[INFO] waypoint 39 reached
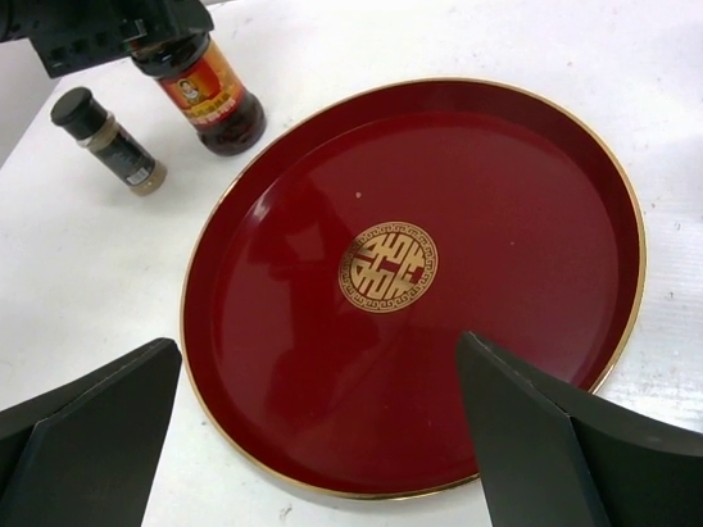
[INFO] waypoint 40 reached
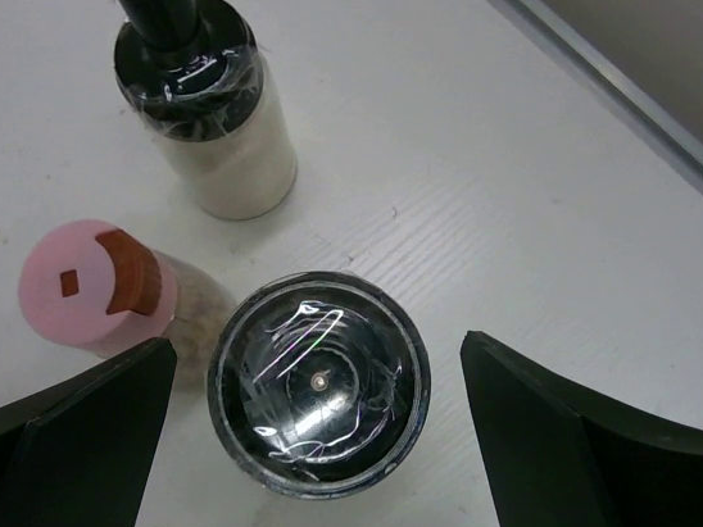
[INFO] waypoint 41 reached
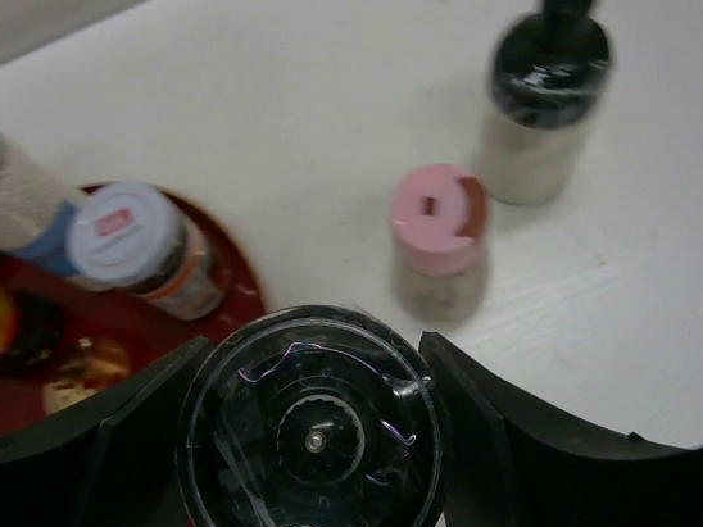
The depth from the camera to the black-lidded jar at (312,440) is 11 cm.
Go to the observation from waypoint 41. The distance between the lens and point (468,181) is 24 cm.
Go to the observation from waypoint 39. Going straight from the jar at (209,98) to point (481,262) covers 26 cm.
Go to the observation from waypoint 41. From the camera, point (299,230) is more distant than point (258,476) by 26 cm.
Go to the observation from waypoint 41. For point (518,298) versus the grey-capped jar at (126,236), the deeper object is point (518,298).
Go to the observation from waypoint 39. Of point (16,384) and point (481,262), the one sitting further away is point (16,384).
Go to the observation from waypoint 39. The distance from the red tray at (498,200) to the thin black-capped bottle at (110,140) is 33 cm.
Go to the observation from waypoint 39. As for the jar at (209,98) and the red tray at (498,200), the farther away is the jar.
